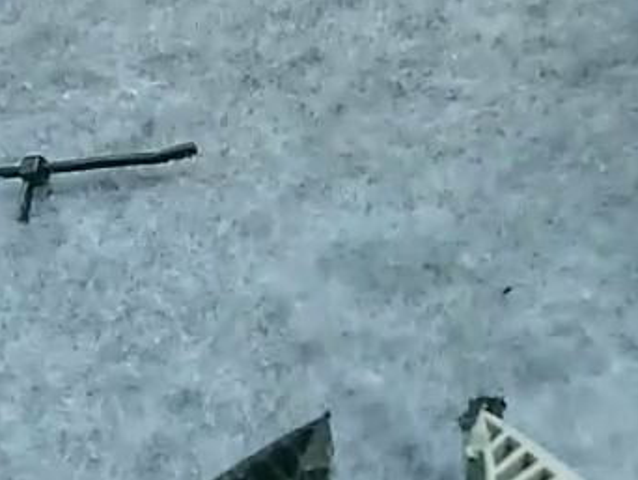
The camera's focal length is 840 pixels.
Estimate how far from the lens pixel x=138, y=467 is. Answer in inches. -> 5.9 in
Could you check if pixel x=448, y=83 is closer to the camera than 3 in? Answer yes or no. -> no
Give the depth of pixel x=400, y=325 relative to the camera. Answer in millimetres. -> 147 mm
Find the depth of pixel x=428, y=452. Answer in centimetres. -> 13.8 cm
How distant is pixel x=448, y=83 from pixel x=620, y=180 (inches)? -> 1.5 in
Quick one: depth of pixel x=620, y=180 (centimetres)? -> 14.8 cm
